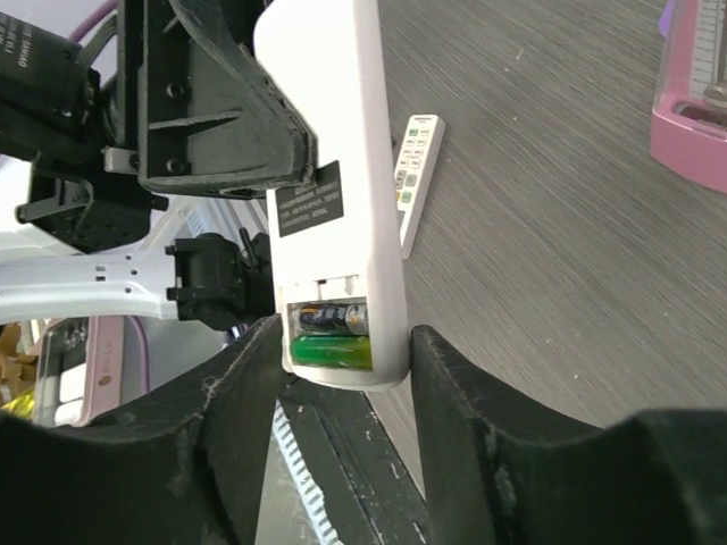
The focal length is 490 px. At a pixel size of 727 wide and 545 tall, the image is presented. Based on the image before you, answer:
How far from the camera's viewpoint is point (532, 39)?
46.9cm

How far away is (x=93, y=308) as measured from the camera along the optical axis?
0.45 metres

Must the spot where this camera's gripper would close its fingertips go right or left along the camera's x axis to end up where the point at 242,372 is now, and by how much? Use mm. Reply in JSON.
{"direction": "left", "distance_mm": 18}

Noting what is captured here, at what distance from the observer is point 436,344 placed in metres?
0.12

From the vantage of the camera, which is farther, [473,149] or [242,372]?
[473,149]

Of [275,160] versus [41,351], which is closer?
[275,160]

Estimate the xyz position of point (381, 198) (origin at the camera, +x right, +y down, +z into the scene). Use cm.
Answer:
(0.5, -2.1, 14.0)

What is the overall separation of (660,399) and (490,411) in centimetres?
33.4

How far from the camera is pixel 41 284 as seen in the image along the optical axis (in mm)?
424

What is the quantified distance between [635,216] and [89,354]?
0.75m

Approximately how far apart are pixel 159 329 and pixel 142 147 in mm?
622

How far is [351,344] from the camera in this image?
14.4cm

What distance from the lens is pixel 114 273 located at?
17.70 inches

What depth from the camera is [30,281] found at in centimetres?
42.1

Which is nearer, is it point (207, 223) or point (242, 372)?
point (242, 372)

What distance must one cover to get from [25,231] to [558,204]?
0.40 metres

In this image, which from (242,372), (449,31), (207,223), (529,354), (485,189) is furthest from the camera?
(207,223)

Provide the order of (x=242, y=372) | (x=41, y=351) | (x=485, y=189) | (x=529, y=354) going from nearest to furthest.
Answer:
1. (x=242, y=372)
2. (x=529, y=354)
3. (x=485, y=189)
4. (x=41, y=351)

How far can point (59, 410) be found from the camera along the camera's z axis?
0.83 meters

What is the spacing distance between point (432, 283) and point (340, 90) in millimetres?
352

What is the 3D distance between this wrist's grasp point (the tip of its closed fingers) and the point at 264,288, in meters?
0.42

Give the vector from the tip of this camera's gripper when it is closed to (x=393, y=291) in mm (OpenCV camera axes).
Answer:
(15, -12, -10)

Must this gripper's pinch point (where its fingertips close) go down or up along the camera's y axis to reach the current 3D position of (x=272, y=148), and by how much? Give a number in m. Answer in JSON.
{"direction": "up", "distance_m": 0.056}

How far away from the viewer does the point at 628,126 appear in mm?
400

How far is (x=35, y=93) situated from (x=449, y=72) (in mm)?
399

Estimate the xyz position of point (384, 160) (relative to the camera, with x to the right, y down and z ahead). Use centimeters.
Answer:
(0.6, -3.2, 14.2)

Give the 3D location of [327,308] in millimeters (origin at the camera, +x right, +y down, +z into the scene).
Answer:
(-11, 11, 152)
